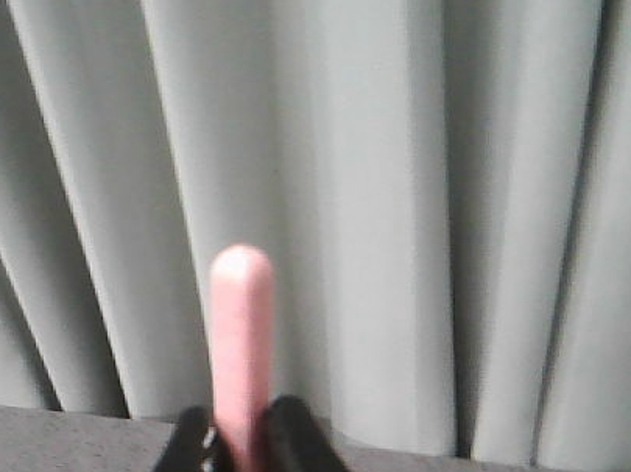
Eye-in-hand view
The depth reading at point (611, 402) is 52.9 cm.
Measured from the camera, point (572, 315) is 50.3 cm away.
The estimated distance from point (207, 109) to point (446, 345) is 22.8 cm.
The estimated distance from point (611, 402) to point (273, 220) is 25.4 cm.
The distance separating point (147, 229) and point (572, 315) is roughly 30.1 cm.
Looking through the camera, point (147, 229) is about 57.3 cm away.
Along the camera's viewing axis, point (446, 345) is 53.9 cm out.
